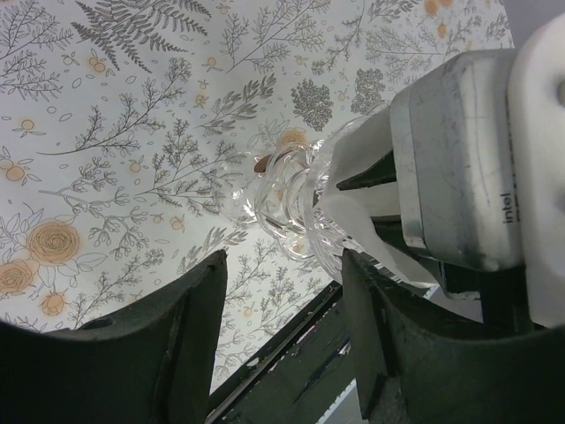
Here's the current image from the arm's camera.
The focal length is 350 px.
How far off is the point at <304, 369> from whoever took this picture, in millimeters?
446 mm
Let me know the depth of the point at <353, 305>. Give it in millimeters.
122 mm
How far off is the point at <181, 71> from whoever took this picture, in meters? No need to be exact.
0.34 m
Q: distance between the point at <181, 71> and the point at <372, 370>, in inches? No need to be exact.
13 in
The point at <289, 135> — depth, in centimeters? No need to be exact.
41 cm
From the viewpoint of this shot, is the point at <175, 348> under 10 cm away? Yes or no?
Yes
